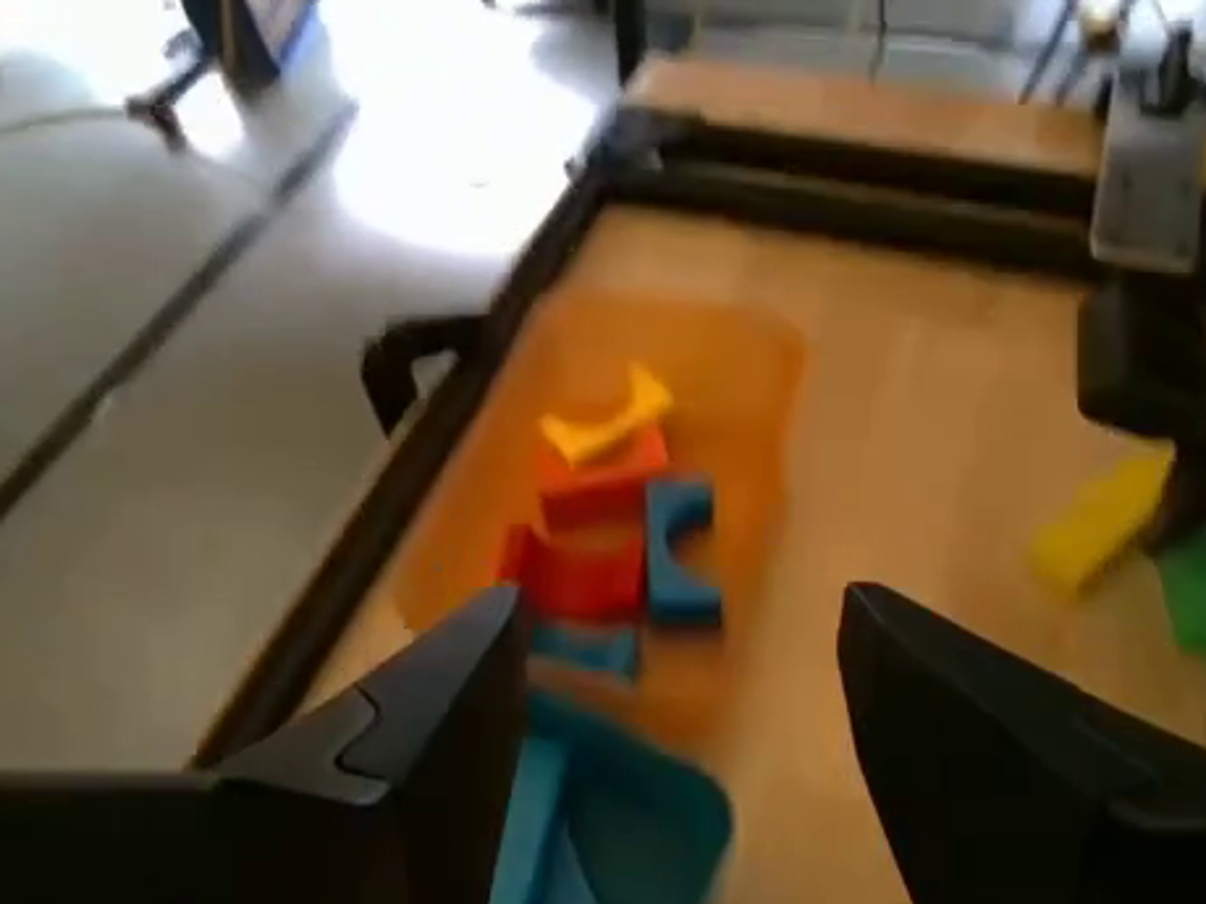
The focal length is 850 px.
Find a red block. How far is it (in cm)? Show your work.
Location: (578, 585)
Opposite edges: (502, 567), (643, 580)
Span in pixels = sqrt((643 - 502)**2 + (580 - 567)**2) = 142 px
True span ~ 5.8 cm
Distance = focal length * true span / span in pixels = 850 * 5.8 / 142 = 34.7 cm
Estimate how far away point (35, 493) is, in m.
1.574
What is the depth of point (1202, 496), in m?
0.301
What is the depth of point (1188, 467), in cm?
28.7
